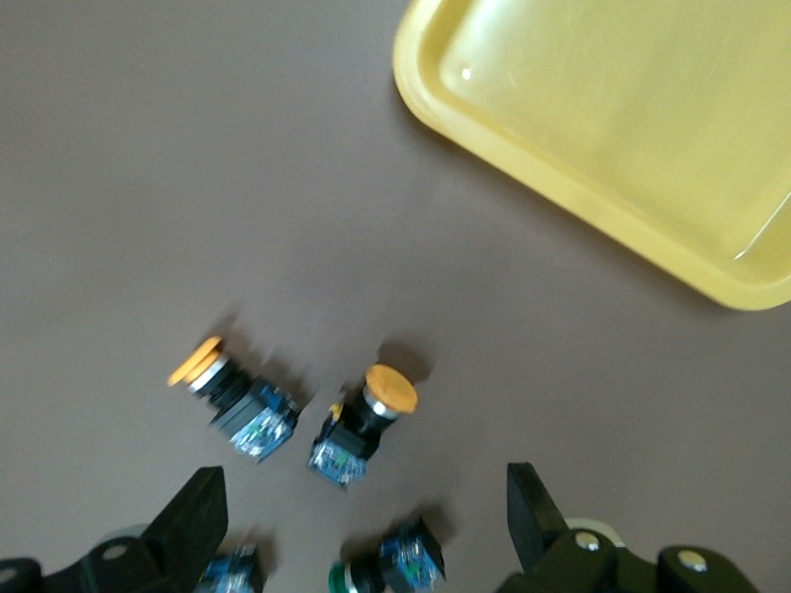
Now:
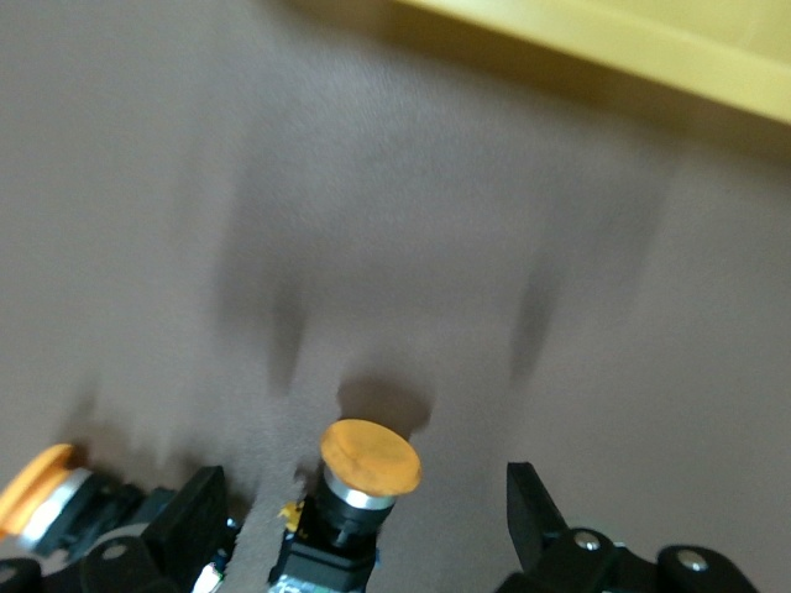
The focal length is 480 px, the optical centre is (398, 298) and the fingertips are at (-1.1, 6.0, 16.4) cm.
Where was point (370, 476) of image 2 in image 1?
[391, 398]
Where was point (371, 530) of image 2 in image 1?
[380, 429]
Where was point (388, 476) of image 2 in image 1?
[400, 401]
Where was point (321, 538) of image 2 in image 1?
[352, 426]
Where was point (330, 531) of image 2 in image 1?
[359, 423]
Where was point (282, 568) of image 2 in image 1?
[327, 436]
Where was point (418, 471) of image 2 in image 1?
[416, 403]
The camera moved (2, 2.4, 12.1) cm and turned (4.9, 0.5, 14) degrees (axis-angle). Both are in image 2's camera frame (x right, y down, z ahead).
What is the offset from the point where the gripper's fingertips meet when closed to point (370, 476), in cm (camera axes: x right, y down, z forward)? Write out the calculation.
Match in image 1: (391, 398)
Lens distortion: small
Without the rotation = (391, 398) rotated by (-4.9, -0.5, -14) degrees = (417, 441)
Shift in x = 417 − 370 = 47 px
Pixels from centre = 417 − 398 = 19 px
Depth = (focal length × move right − pixels from centre × move ahead) ÷ shift = (480 × 2 − 19 × 12.1) ÷ 47 = (960 − 229.9) ÷ 47 = 730.1 ÷ 47 = 15.5 cm
Right of the camera = (x − centre x) × depth ÷ focal length = (370 − 398) × 15.5 ÷ 480 = -0.9 cm
Down from the camera = (y − centre y) × depth ÷ focal length = (476 − 298) × 15.5 ÷ 480 = 5.7 cm
Offset = (right, down, depth) − fingertips = (-0.9, 5.7, 15.5) − (-1.1, 6.0, 16.4) = (0.2, -0.3, -0.9) cm
Is that point where the fingertips would close? yes
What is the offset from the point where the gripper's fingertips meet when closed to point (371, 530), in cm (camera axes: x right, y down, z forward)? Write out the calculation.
Match in image 1: (380, 429)
Lens distortion: small
Without the rotation = (380, 429) rotated by (-4.9, -0.5, -14) degrees = (414, 475)
Shift in y = 475 − 530 = -55 px
Pixels from centre = 475 − 298 = 177 px
Depth = (focal length × move down − pixels from centre × move ahead) ÷ shift = (480 × 2.4 − 177 × 12.1) ÷ (-55) = (1152 − 2141.7) ÷ (-55) = -989.7 ÷ (-55) = 18.0 cm
Right of the camera = (x − centre x) × depth ÷ focal length = (371 − 398) × 18.0 ÷ 480 = -1.0 cm
Down from the camera = (y − centre y) × depth ÷ focal length = (530 − 298) × 18.0 ÷ 480 = 8.7 cm
Offset = (right, down, depth) − fingertips = (-1.0, 8.7, 18.0) − (-1.1, 6.0, 16.4) = (0.1, 2.7, 1.6) cm
Is that point where the fingertips would close? no
